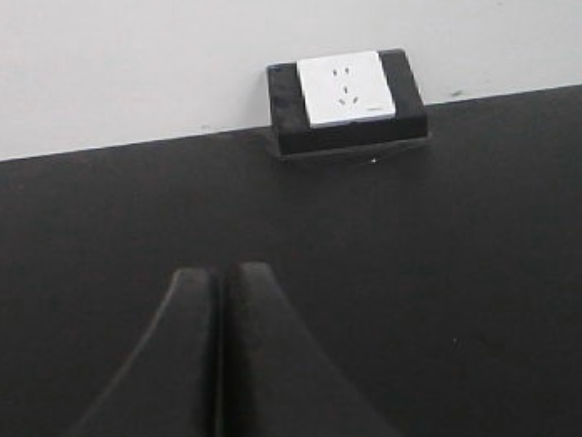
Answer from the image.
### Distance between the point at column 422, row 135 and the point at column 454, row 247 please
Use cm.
22.3 centimetres

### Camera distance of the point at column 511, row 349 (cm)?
50.5 centimetres

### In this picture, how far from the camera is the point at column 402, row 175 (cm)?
73.8 centimetres

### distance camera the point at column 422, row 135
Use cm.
81.4 centimetres

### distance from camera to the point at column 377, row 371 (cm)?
49.5 centimetres

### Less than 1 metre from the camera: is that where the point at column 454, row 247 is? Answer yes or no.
yes

